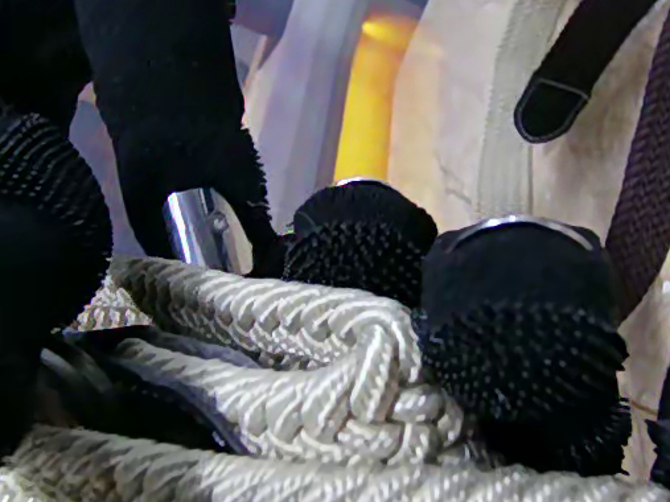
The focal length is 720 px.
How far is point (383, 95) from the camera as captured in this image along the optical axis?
860 mm

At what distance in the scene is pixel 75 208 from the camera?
0.288ft

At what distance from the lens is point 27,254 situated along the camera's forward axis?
7.7 cm

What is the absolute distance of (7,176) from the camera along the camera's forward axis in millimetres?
86

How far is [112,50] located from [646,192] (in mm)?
198

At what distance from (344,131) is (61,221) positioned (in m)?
0.73

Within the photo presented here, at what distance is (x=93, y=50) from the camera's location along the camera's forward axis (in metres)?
0.12

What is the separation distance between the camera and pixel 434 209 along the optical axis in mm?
590

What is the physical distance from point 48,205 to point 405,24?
896mm

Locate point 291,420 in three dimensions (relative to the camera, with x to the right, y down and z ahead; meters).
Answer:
(-0.005, 0.019, 0.079)

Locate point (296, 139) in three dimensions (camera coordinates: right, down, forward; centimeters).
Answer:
(-3.8, -11.6, 76.2)

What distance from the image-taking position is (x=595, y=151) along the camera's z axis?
34.6 centimetres

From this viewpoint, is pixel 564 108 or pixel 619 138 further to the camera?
pixel 564 108

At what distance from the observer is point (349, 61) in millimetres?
875

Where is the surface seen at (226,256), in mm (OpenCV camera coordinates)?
(-17, 1, 115)

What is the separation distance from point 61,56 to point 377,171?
64.6cm

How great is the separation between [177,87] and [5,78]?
0.04 m

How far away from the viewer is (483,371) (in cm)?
7.4
